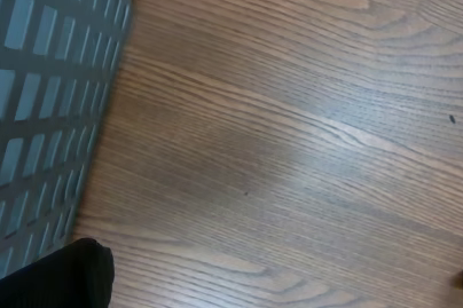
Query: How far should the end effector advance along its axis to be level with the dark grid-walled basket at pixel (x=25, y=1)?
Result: 11.8 centimeters
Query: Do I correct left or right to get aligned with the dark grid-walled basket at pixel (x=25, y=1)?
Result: left
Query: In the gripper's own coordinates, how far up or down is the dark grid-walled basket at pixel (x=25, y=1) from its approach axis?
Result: up 5.0 centimeters
